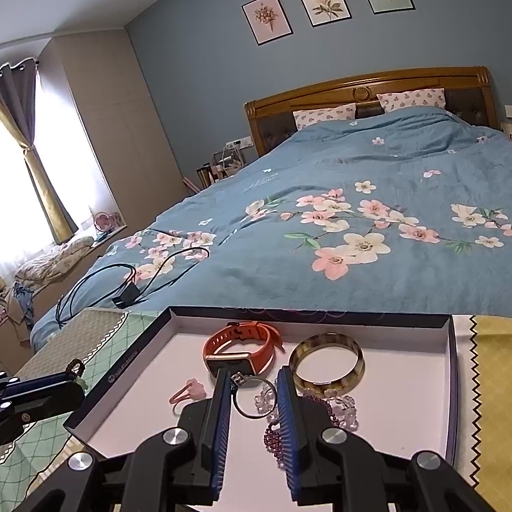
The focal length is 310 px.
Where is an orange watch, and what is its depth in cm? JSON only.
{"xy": [251, 364], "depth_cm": 25.4}
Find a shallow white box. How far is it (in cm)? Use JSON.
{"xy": [406, 396], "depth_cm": 19.9}
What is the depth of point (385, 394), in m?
0.207
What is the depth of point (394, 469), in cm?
6.8
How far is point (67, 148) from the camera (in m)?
2.081
